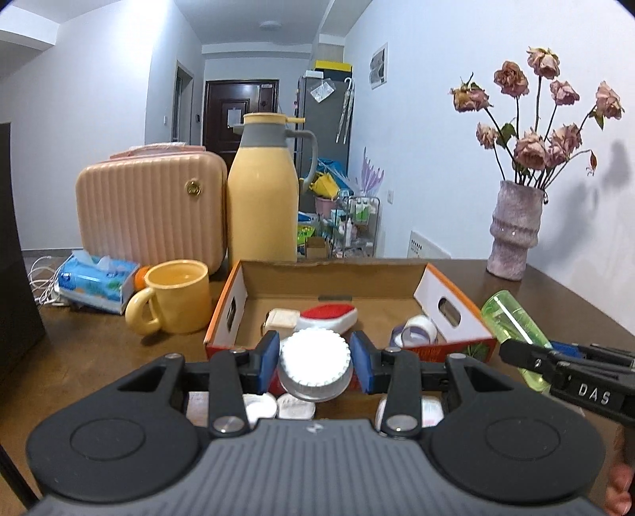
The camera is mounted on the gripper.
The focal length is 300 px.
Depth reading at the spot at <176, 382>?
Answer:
roughly 0.08m
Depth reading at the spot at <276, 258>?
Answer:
roughly 0.55m
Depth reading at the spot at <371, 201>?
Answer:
roughly 2.09m
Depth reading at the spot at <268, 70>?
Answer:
roughly 3.90m
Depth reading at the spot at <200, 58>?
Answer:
roughly 3.46m
